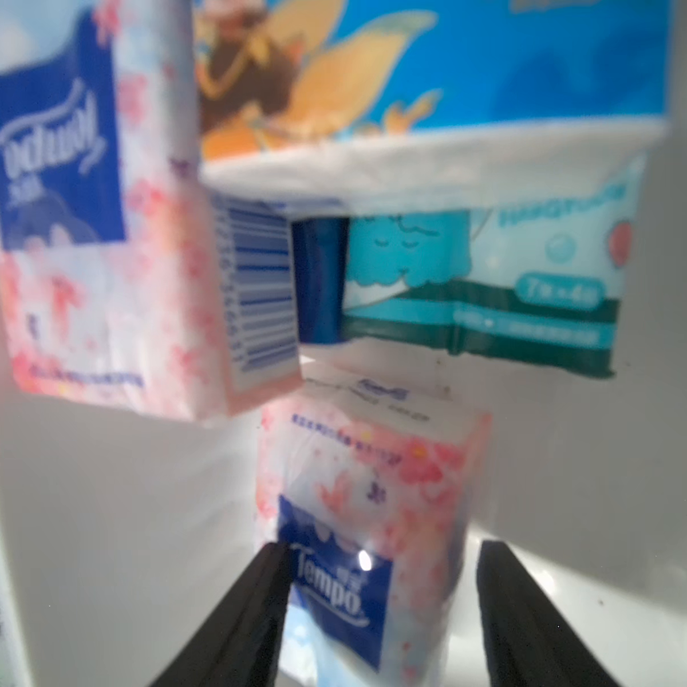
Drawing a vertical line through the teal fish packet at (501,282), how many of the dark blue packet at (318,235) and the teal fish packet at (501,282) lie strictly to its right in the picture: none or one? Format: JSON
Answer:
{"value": "none"}
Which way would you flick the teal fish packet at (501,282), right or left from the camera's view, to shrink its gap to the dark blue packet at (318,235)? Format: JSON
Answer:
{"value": "left"}
